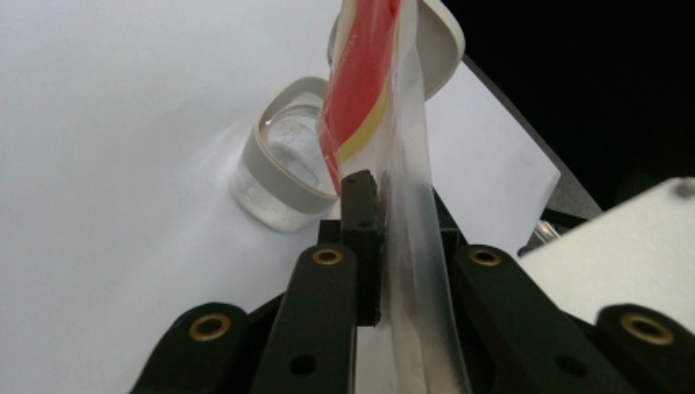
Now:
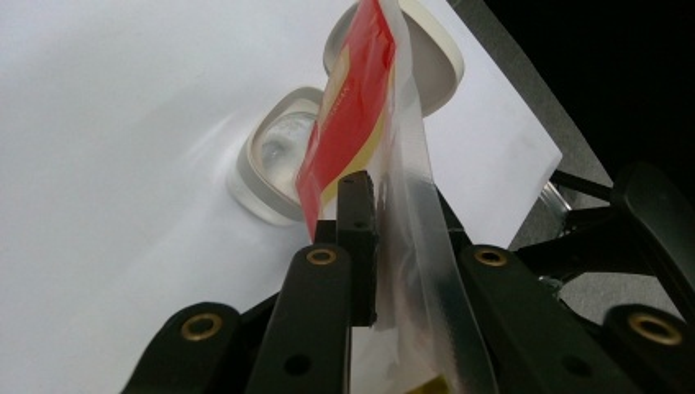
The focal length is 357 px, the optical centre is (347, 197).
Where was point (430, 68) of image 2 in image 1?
[432, 44]
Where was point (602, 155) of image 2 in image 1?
[595, 193]
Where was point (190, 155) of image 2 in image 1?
[195, 160]
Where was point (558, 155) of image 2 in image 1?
[556, 173]
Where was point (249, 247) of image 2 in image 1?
[253, 253]
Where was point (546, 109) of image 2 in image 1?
hidden
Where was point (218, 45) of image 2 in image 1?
[225, 61]
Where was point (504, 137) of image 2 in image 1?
[501, 154]
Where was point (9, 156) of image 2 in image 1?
[12, 155]
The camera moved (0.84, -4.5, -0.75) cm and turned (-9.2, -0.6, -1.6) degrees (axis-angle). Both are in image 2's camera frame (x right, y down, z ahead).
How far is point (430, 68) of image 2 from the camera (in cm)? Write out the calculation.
In image 1: (432, 44)
Lens distortion: small
With the camera's turn undone = (432, 44) rotated by (9.2, 0.6, 1.6) degrees = (449, -27)
Disparity in y = -27 - 68 = -95 px
Pixels from centre = -27 - 197 = -224 px
Depth = (focal length * move down - pixels from centre * move ahead) / disparity = (357 * (-4.5) - (-224) * (-0.75)) / (-95) = (-1606.5 - 168) / (-95) = -1774.5 / (-95) = 18.7 cm
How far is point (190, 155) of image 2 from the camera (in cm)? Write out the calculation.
In image 1: (195, 160)
Lens distortion: small
With the camera's turn undone = (195, 160) rotated by (9.2, 0.6, 1.6) degrees = (197, 97)
Disparity in y = 97 - 155 = -58 px
Pixels from centre = 97 - 197 = -100 px
Depth = (focal length * move down - pixels from centre * move ahead) / disparity = (357 * (-4.5) - (-100) * (-0.75)) / (-58) = (-1606.5 - 75) / (-58) = -1681.5 / (-58) = 29.0 cm
